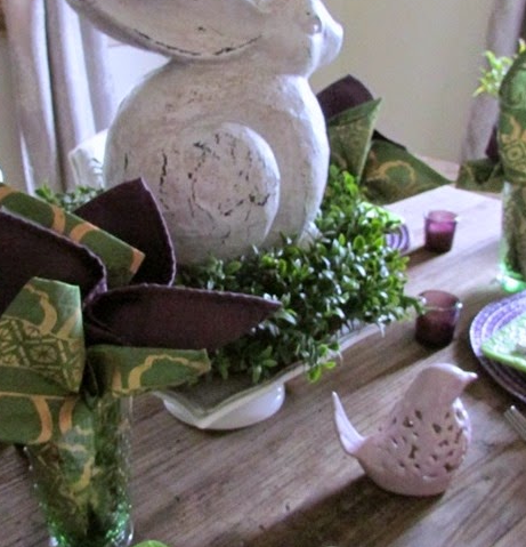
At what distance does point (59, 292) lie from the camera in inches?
14.9

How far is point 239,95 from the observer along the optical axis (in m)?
0.64

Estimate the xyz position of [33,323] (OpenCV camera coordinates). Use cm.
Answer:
(-12, 3, 38)

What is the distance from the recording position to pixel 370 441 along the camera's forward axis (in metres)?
0.59

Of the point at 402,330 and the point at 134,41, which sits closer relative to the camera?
the point at 134,41

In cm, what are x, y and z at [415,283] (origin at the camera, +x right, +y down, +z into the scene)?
(19, 1, 91)

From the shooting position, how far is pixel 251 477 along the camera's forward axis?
0.60 m

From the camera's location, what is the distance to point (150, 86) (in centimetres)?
65

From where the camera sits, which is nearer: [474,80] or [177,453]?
[177,453]

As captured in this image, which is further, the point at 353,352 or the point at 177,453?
the point at 353,352

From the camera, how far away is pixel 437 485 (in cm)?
57

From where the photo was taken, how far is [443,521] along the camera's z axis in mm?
555

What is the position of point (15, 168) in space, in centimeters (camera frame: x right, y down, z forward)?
(-74, -31, 211)

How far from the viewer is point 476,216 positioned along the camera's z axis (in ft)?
3.70

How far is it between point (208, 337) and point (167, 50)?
12.2 inches

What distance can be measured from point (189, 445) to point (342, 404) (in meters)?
0.15

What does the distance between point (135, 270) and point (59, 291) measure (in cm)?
8

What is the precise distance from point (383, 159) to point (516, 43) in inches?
59.0

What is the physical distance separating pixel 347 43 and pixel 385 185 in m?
2.09

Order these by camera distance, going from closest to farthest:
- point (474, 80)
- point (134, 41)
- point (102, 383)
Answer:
point (102, 383)
point (134, 41)
point (474, 80)

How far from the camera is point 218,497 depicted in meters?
0.58

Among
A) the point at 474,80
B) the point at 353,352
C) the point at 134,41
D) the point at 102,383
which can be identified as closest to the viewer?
the point at 102,383

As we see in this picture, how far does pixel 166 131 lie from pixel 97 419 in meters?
0.28
